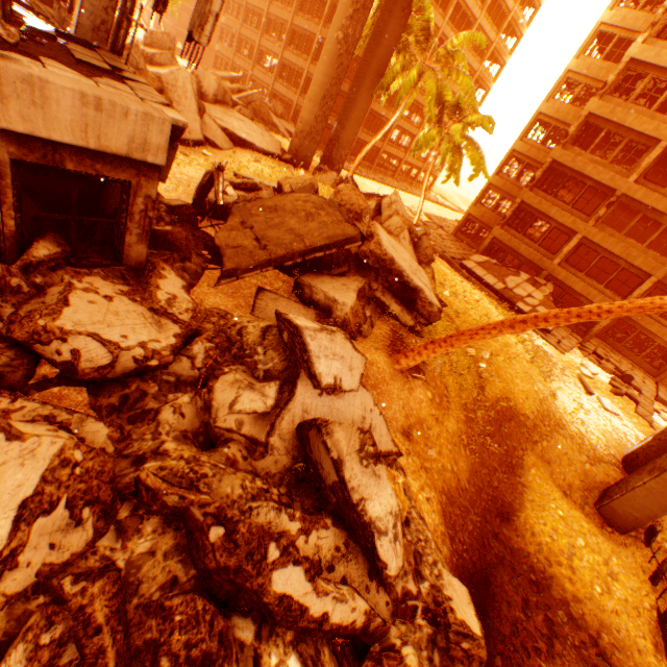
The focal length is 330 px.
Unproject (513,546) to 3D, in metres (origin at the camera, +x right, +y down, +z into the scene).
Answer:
(5.27, 6.25, 9.77)

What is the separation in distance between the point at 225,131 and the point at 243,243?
14.0m

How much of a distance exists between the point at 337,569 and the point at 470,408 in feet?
27.5

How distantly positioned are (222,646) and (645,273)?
2781cm

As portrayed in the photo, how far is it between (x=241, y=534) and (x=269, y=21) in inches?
2013

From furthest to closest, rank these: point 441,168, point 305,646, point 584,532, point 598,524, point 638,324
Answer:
point 441,168 > point 638,324 > point 598,524 > point 584,532 > point 305,646

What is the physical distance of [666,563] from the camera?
10719mm

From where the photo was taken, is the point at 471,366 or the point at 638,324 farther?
the point at 638,324

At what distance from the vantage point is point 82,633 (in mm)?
2432

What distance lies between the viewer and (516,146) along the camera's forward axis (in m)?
28.8

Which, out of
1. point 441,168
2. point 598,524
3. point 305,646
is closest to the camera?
point 305,646

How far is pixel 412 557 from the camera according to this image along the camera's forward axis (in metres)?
5.17

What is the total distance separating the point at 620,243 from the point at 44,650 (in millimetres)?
28734

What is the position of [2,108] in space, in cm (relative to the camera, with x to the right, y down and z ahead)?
(-376, -255, 379)

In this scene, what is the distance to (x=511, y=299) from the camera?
72.7 feet

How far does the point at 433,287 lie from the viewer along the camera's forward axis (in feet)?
46.1

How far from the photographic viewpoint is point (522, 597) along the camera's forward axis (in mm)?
8320

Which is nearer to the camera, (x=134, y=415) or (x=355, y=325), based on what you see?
(x=134, y=415)

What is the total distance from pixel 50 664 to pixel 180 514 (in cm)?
117

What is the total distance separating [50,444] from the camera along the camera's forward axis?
9.58 feet

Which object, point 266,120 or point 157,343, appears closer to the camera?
point 157,343

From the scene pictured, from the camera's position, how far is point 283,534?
3.86m

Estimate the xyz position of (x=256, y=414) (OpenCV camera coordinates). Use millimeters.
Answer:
(-1165, 1228, 5070)
